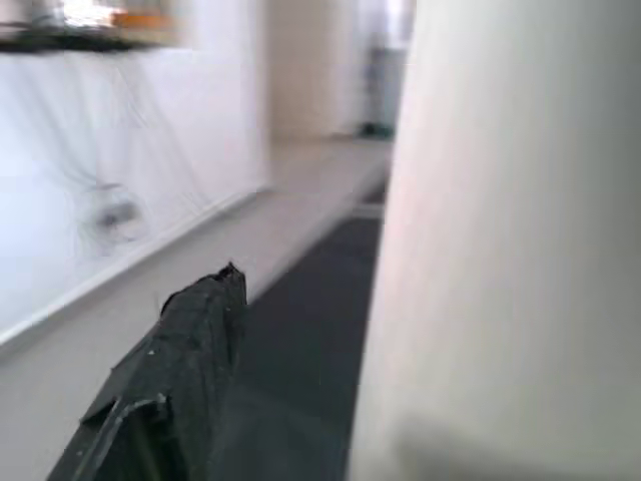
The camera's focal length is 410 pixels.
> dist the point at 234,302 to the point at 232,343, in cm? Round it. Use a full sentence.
The estimated distance from the point at 232,343 to the point at 234,302 is 1 cm.
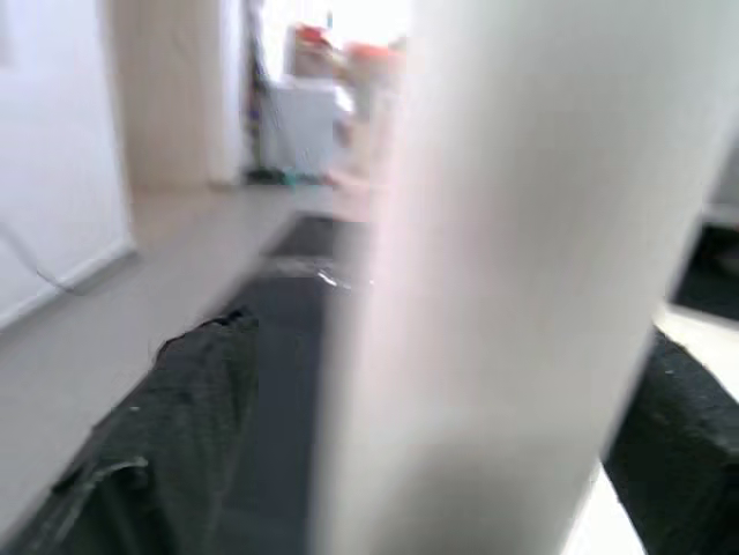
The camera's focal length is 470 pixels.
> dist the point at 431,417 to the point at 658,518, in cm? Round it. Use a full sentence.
The estimated distance from the point at 658,518 to the point at 431,417 is 4 cm.
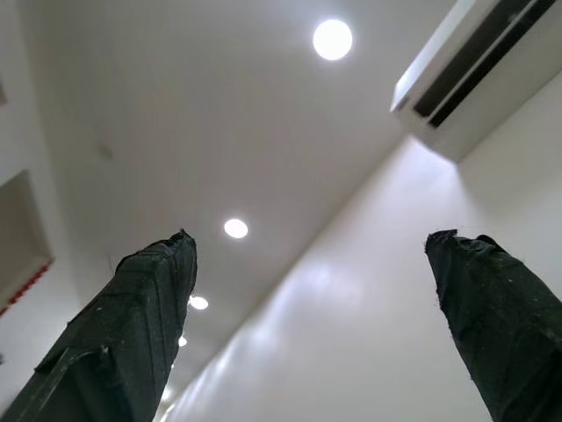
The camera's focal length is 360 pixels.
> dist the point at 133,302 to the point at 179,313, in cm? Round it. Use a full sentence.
The estimated distance from the point at 179,313 to the point at 133,302 is 2 cm.
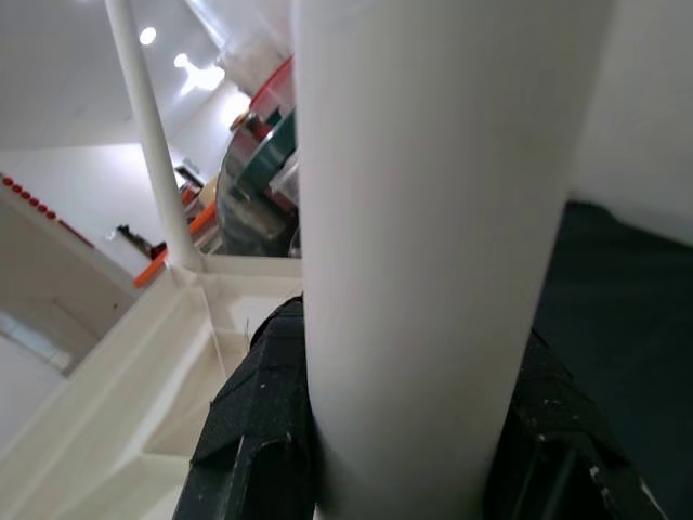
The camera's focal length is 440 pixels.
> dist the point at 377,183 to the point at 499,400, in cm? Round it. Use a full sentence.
The estimated distance from the point at 499,400 to the point at 377,183 is 3 cm.
